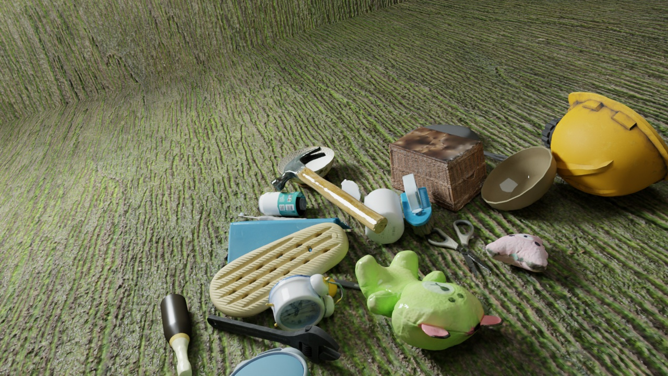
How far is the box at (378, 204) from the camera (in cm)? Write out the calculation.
Edges: (348, 180), (382, 244)
Physical size across the view ≈ 14.6 cm
Apparent size = √((382 - 348)² + (244 - 180)²) = 72 px
Focal length ≈ 480 px
Distance from the camera = focal length · physical size / apparent size = 480 · 14.6 / 72 = 97.3 cm
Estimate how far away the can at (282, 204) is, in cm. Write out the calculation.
Edges: (258, 203), (306, 203)
Physical size across the view ≈ 11.0 cm
Apparent size = 306 - 258 = 48 px
Distance from the camera = focal length · physical size / apparent size = 480 · 11.0 / 48 = 110.0 cm
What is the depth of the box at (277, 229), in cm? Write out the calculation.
Edges: (226, 260), (349, 226)
Physical size across the view ≈ 25.8 cm
Apparent size = √((349 - 226)² + (260 - 226)²) = 128 px
Distance from the camera = focal length · physical size / apparent size = 480 · 25.8 / 128 = 96.8 cm
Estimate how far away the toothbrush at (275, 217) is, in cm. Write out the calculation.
Edges: (239, 213), (305, 219)
Physical size across the view ≈ 14.9 cm
Apparent size = √((305 - 239)² + (219 - 213)²) = 66 px
Distance from the camera = focal length · physical size / apparent size = 480 · 14.9 / 66 = 108.4 cm
